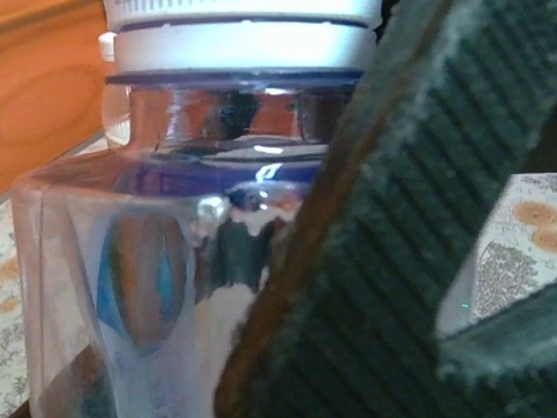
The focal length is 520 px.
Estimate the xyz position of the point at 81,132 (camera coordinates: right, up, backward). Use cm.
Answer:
(-29.9, 11.6, -75.2)

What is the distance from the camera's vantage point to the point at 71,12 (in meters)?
0.688

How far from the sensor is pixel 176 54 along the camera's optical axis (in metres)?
0.064

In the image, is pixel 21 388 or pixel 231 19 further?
pixel 21 388

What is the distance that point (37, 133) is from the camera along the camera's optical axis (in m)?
0.680

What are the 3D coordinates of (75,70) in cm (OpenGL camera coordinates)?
(-29.7, 20.3, -71.8)

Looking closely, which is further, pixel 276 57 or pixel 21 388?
pixel 21 388

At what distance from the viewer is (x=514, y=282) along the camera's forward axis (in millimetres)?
416

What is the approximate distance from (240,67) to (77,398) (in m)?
0.047

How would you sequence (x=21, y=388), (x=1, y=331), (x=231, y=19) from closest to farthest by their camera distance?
(x=231, y=19) → (x=21, y=388) → (x=1, y=331)

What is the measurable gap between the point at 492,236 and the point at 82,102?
582 mm

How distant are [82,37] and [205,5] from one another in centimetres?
74.7

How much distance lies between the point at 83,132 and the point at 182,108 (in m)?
0.751

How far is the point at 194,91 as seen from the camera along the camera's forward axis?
0.217 ft

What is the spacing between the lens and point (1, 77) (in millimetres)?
612

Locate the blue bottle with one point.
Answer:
[151, 253]

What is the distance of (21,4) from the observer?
0.612m

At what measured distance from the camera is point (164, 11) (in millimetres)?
61
